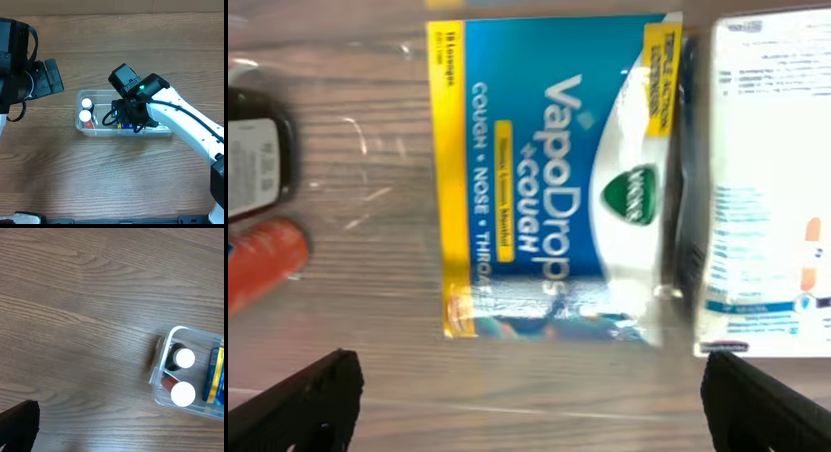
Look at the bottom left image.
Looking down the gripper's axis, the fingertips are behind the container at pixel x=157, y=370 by 0.195 m.
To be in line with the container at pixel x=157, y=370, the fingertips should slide 0.035 m right.
